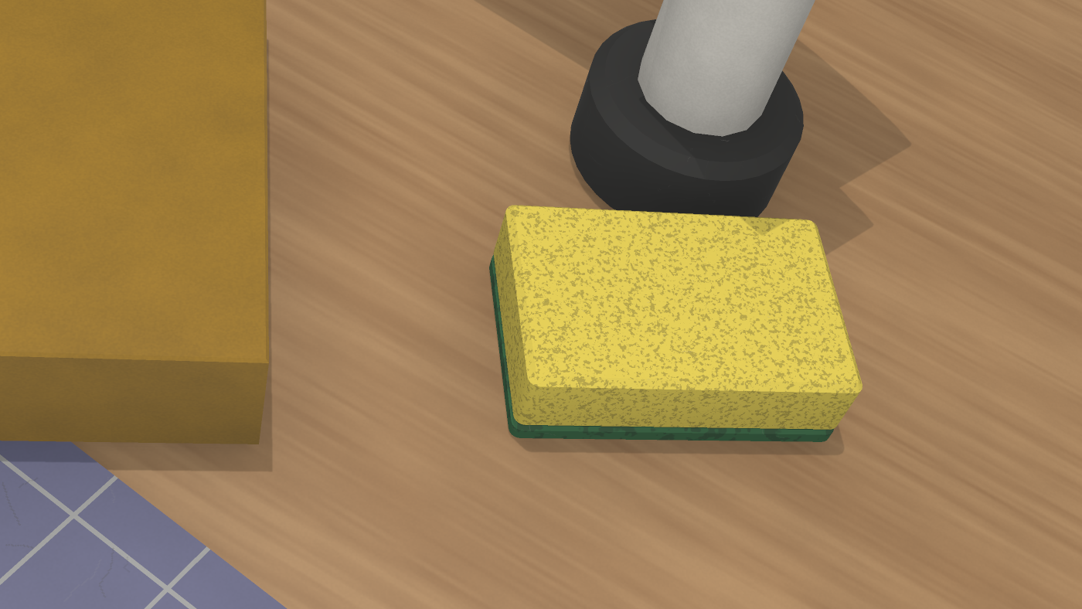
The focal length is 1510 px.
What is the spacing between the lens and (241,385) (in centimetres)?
37.6

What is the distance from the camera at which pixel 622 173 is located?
1.523 ft

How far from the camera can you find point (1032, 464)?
456mm

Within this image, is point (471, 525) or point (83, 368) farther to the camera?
point (471, 525)

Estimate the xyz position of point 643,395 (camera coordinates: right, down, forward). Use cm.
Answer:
(2.8, 2.5, 41.0)

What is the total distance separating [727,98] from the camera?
1.470 ft

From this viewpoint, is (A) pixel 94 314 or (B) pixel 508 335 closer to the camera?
(A) pixel 94 314

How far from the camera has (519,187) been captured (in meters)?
0.479

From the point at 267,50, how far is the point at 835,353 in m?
0.208

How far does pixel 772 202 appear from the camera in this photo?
49.9cm

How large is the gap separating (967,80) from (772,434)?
0.194 m

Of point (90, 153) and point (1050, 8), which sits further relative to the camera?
point (1050, 8)

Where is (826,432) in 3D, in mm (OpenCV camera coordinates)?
(83, 37, 439)

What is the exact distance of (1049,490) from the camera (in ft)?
1.479

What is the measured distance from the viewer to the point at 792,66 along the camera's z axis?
541 millimetres

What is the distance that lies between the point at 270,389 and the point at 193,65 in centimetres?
9.3

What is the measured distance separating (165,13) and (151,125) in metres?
0.044
